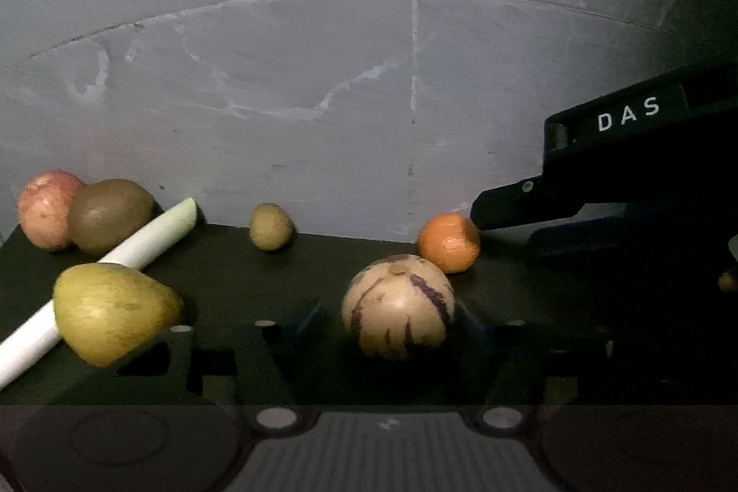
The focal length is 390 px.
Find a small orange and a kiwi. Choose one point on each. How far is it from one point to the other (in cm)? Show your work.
Small orange: pixel (448, 240), depth ≈ 19.9 cm
Kiwi: pixel (106, 211), depth ≈ 19.6 cm
Offset across the image ≈ 21.0 cm
Depth offset = 19.9 − 19.6 = 0.3 cm
Total distance = √(offset across the image² + depth offset²) = √(21.0² + 0.3²) = 21.0 cm
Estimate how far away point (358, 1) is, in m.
0.145
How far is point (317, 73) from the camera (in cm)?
17.1
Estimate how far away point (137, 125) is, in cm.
19.9
